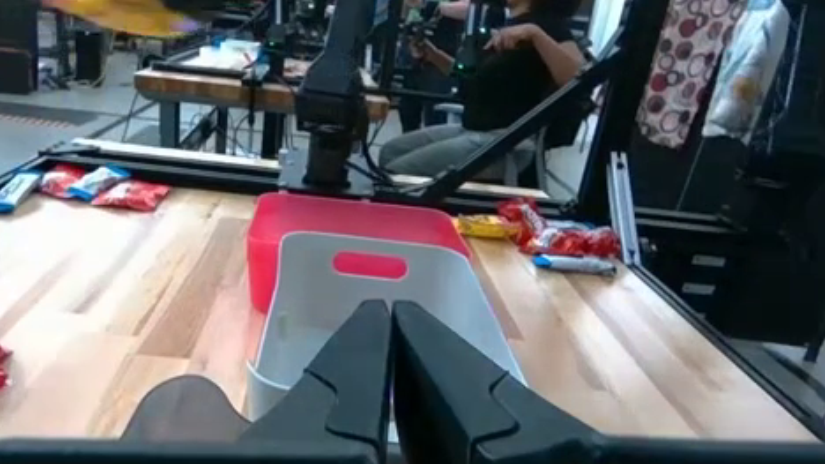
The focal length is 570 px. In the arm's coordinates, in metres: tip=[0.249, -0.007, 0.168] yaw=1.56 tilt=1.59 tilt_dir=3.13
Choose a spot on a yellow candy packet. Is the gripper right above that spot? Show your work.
Yellow candy packet: at (117, 2)
Going straight down, the gripper lands: below the image
Gap right in the image: about -0.163 m
Gap up in the image: about 0.297 m
Image right, in the arm's axes = (cos(yaw), sin(yaw)) = (cos(1.56), sin(1.56)) = (0.011, 1.000)
Image up, in the arm's axes = (-sin(yaw), cos(yaw)) = (-1.000, 0.011)
Move = gap right * image right + gap up * image up = -0.163 * (0.011, 1.000) + 0.297 * (-1.000, 0.011) = (-0.299, -0.160) m
Target = tip + move = (0.249, -0.007) + (-0.299, -0.160) = (-0.050, -0.167) m
Distance to move = sqrt((-0.299)^2 + (-0.160)^2) = 0.339 m
Lined up (within 0.02 m)? 0.339 >= 0.02, so no
